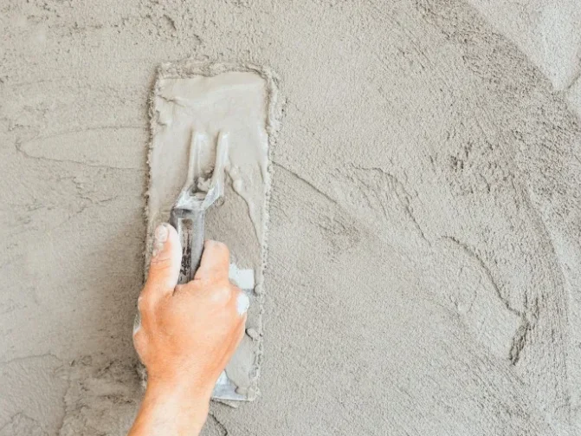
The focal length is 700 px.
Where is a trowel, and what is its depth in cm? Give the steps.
Location: (216, 185)
Edges: (201, 63), (241, 401)
Span in the image = √((241 - 201)² + (401 - 63)²) = 340 px
Actual span ≈ 29.0 cm
Depth = focal length × actual span / span in the image = 700 × 29.0 / 340 = 59.7 cm
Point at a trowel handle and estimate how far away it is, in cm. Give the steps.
Location: (190, 240)
Edges: (188, 211), (191, 280)
Span in the image = √((191 - 188)² + (280 - 211)²) = 69 px
Actual span ≈ 5.7 cm
Depth = focal length × actual span / span in the image = 700 × 5.7 / 69 = 57.8 cm
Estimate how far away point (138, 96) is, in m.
0.61
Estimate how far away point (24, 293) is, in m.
0.61
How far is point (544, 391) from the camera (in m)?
0.59
